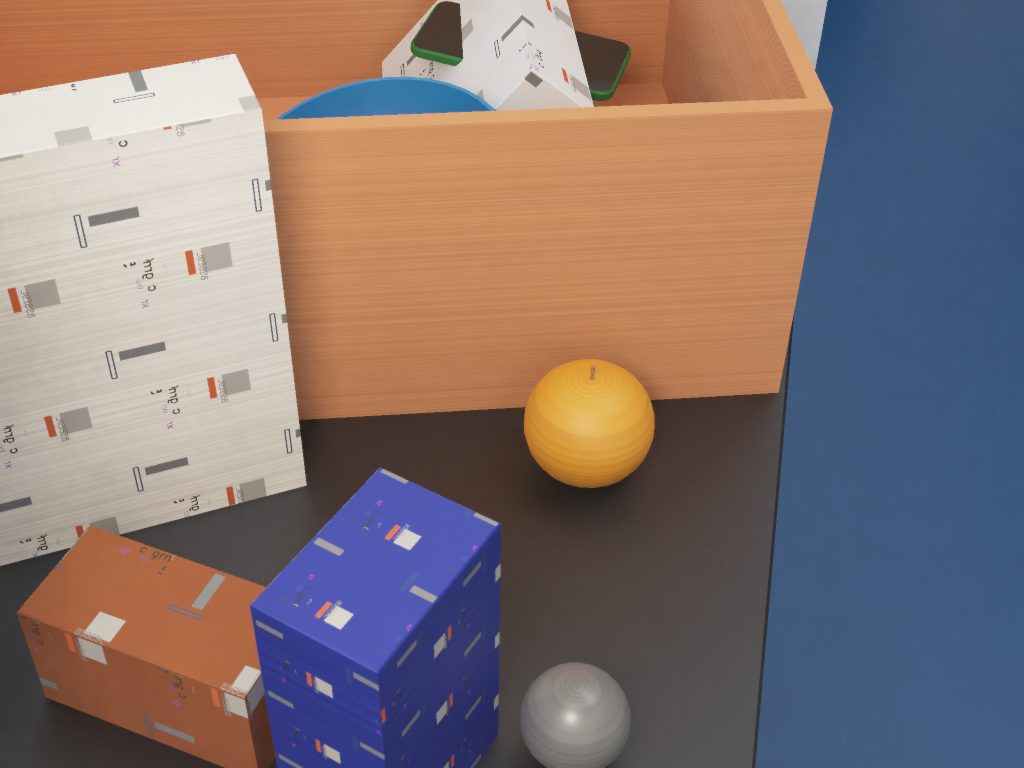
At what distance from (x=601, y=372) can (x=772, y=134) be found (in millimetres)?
171

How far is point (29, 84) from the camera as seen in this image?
46.94 inches

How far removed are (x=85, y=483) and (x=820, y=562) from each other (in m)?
1.08

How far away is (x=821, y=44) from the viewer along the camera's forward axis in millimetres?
2597

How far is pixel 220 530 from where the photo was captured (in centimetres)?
87.3

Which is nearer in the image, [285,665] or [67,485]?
[285,665]

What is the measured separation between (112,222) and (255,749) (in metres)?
0.27

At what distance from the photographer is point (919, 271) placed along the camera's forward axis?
212.1 cm

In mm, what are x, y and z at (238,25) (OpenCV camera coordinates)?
(-221, -290, 1174)

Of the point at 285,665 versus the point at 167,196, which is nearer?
the point at 285,665

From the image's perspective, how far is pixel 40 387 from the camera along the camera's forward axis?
2.548ft

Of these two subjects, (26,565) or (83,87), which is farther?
(26,565)

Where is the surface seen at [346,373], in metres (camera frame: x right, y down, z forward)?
(-0.105, -0.007, 0.920)

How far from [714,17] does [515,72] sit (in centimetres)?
16.1

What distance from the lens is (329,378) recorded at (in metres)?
0.92

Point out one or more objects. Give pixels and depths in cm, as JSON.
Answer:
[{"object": "box", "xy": [153, 648], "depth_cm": 71.8}]

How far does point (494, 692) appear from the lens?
738 millimetres

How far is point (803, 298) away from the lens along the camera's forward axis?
2.07m
